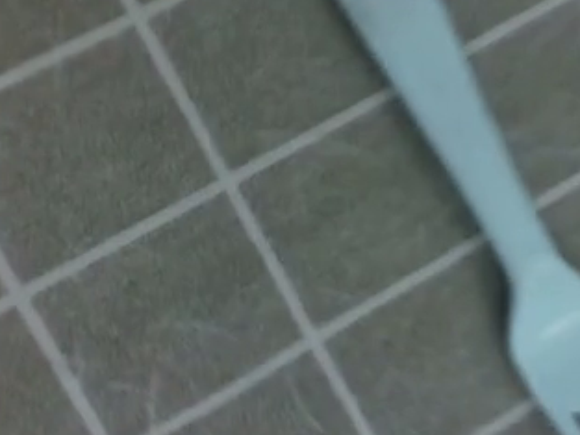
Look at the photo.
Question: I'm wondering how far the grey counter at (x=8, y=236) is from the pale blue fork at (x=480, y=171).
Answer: 11.0 cm

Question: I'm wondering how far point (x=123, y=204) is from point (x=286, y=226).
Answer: 3.7 cm

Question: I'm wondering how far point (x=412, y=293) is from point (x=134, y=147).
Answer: 7.3 cm

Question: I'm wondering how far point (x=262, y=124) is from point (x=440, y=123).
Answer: 4.3 cm

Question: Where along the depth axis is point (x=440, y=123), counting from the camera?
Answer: 26.7 cm

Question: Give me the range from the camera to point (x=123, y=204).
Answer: 25.1 cm

